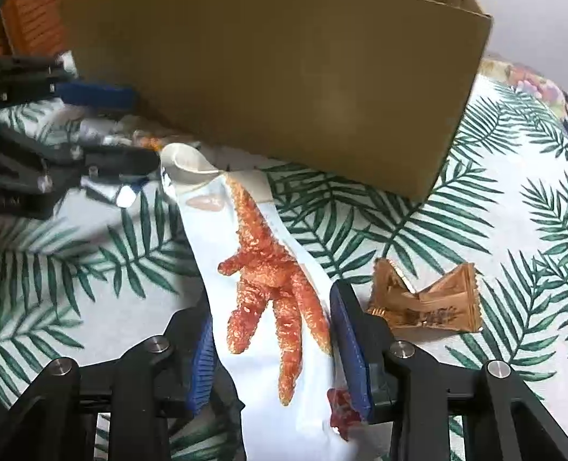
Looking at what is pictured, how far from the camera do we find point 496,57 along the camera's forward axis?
4.854 ft

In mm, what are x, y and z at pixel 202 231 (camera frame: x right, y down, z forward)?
(-31, 1, 123)

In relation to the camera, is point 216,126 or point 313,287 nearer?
point 313,287

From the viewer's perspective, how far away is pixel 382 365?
0.076 metres

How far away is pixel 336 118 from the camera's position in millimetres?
175

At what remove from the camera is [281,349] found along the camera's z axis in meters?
0.100

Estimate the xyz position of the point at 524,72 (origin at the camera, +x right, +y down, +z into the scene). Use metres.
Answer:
(0.904, -0.560, 0.889)

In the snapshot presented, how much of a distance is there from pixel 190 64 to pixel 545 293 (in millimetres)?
265

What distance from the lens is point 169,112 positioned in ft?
0.739

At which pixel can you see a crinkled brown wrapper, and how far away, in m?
[428,299], 0.136 m

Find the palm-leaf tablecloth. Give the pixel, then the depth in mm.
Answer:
(530,229), 184 mm

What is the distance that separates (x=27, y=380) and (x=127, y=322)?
71mm

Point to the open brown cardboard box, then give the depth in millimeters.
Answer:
[288, 57], 155 millimeters

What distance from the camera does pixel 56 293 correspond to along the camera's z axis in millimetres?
155

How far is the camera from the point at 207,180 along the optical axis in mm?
138

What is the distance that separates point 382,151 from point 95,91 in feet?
0.584

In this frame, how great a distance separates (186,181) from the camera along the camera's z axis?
0.454 feet

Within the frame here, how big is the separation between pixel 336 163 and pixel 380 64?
75mm

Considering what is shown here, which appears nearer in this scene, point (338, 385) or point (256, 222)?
point (338, 385)

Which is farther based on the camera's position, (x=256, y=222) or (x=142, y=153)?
(x=142, y=153)
